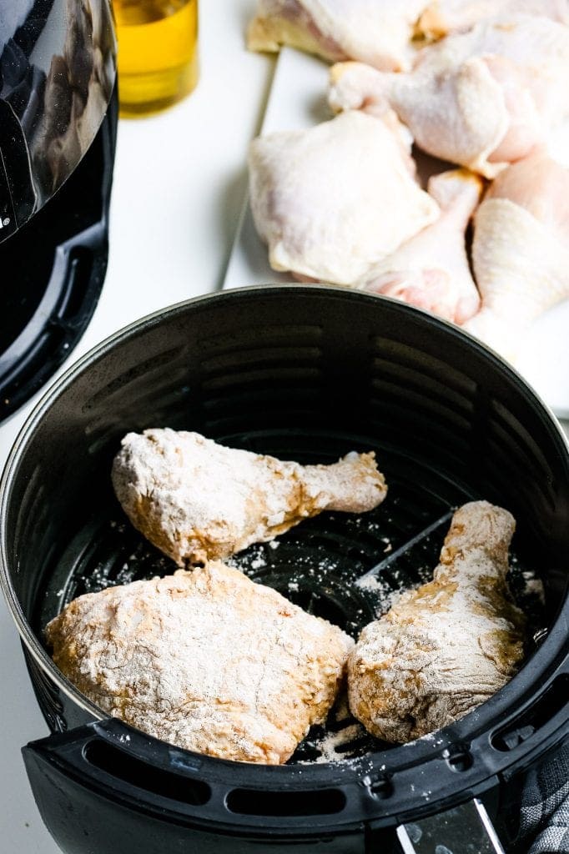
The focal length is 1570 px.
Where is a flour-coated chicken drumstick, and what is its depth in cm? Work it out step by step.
Pixel: (229, 493)
Edge pixels: (114, 490), (384, 493)
Size in the image = √((384 − 114)² + (493 − 490)²) = 270 px
True size ≈ 11.5 cm
Depth = focal length × true size ÷ size in the image = 1570 × 11.5 ÷ 270 = 66.9 cm
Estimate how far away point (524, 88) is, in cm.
81.3
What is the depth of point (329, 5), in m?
0.85
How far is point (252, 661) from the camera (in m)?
0.60
